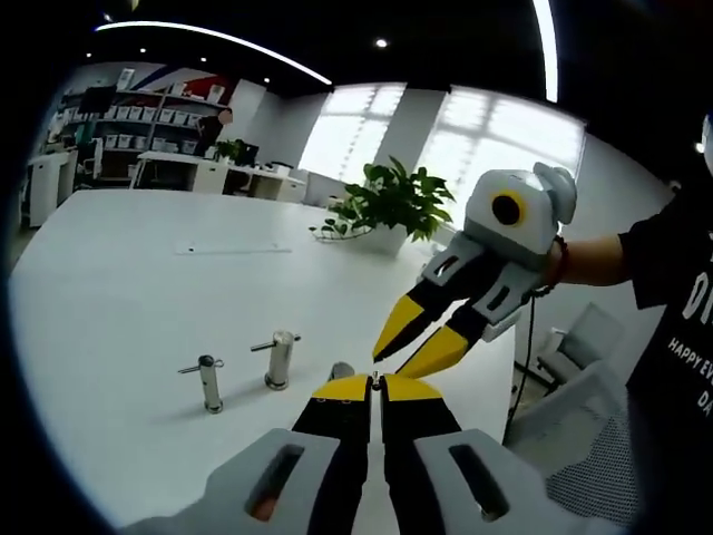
Q: Not the pixel distance, the real one: how far is the spot at pixel (x=506, y=288) from the spot at pixel (x=321, y=308), in m? Leave out the unit.
A: 0.298
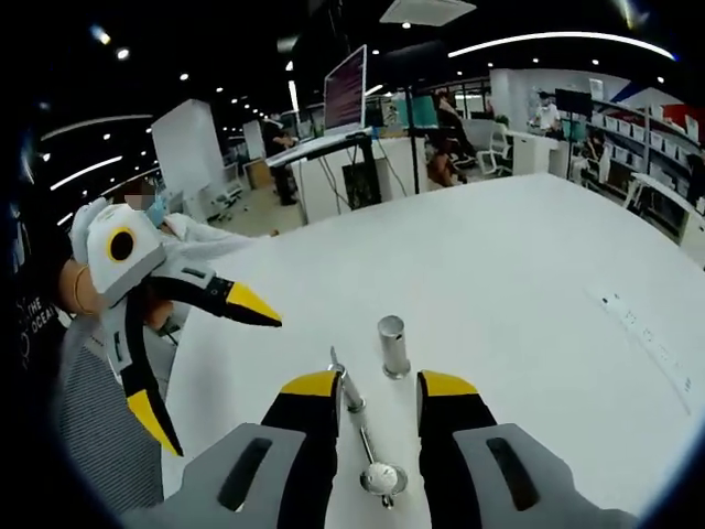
Q: Not the pixel distance, the real one: how far is the spot at pixel (x=263, y=310) from the spot at pixel (x=446, y=248), in m? Leave out the unit.
A: 0.281
